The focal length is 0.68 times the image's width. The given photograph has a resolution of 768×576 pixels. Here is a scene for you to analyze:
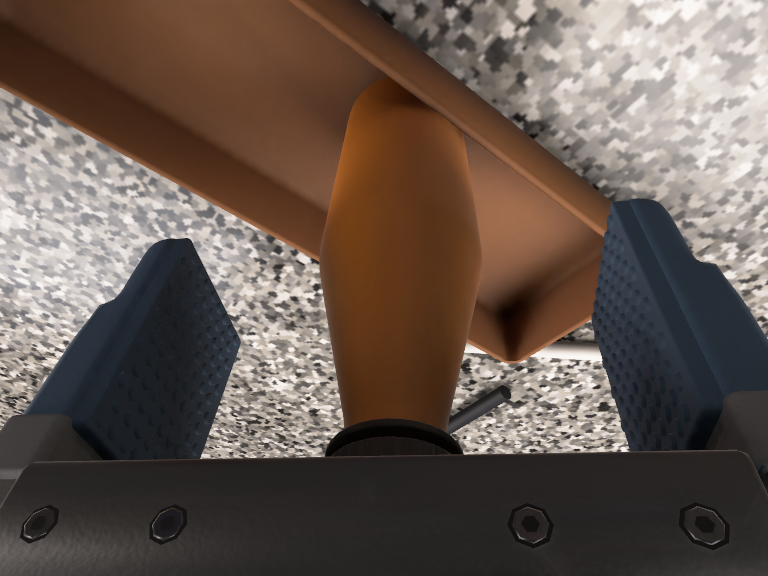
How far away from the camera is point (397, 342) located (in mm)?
104

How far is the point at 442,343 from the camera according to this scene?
0.354 feet

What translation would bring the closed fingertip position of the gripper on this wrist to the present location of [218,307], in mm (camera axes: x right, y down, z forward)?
(-47, 7, 6)

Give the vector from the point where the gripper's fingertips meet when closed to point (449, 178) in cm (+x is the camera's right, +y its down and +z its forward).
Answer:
(1.4, -2.8, 1.1)

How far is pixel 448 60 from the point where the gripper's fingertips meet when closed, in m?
0.104

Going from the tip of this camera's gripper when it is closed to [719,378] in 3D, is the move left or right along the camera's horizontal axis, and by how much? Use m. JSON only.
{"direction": "right", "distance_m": 0.044}

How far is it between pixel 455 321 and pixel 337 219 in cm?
4.1

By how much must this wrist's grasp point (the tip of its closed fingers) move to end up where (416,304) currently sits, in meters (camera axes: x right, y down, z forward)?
(0.003, 0.005, -0.021)

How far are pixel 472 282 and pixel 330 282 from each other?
1.33 inches

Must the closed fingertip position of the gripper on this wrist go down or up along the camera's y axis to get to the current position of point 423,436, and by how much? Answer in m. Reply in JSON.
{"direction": "down", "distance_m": 0.027}

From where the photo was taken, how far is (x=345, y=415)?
10.3 cm

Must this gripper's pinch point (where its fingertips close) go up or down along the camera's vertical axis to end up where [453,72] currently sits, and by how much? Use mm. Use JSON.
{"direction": "up", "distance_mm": 78}

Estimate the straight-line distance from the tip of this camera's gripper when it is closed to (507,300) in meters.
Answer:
0.159

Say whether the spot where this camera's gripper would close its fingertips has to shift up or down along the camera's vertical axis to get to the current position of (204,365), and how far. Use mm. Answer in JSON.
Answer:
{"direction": "down", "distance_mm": 20}

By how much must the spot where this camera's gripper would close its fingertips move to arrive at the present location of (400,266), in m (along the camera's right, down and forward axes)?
(0.000, -0.003, -0.016)

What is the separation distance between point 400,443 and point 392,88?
0.436 ft

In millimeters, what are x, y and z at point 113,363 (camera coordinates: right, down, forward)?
(-50, 14, 98)

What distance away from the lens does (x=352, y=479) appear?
0.065 m

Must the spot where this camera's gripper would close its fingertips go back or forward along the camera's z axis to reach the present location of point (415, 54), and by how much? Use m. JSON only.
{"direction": "forward", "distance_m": 0.049}

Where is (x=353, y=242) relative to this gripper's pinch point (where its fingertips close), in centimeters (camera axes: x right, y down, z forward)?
(-1.1, -0.9, -0.8)
